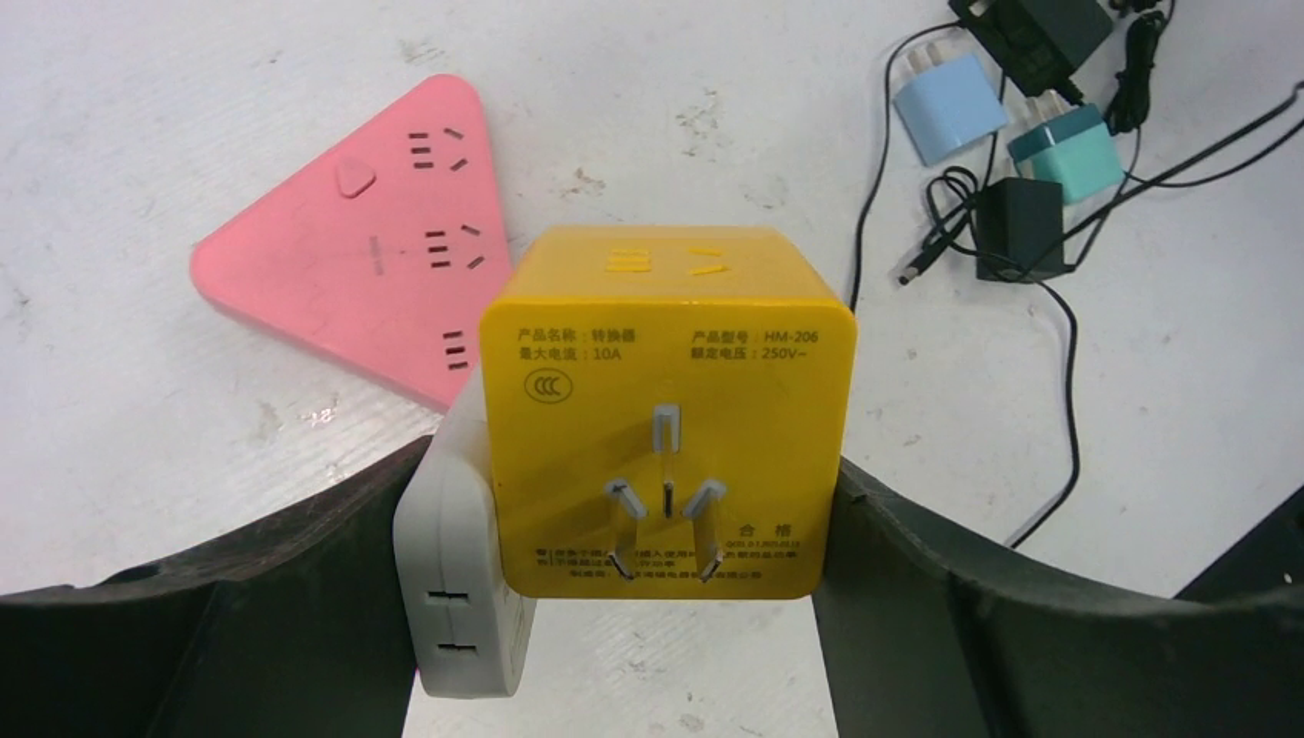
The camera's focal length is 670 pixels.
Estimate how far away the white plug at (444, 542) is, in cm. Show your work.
Real size ≈ 1.7 cm
Edge pixels: (396, 554), (497, 531)
Apparent size = sqrt((497 - 396)^2 + (554 - 531)^2) = 104 px
Distance = focal length * real size / apparent size = 670 * 1.7 / 104 = 11.0 cm
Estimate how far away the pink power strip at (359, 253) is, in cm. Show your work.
Real size ≈ 12.5 cm
Edge pixels: (315, 351), (440, 75)
Apparent size = sqrt((440 - 315)^2 + (351 - 75)^2) = 303 px
Distance = focal length * real size / apparent size = 670 * 12.5 / 303 = 27.6 cm
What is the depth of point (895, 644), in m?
0.09
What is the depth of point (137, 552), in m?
0.27
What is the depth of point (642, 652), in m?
0.30
